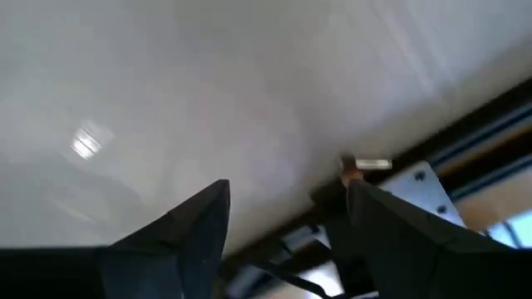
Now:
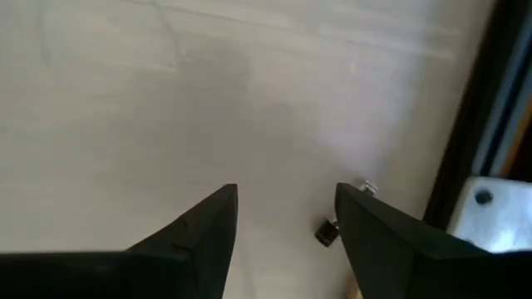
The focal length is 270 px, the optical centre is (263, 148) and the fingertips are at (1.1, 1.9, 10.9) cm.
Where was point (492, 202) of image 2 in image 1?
[424, 179]
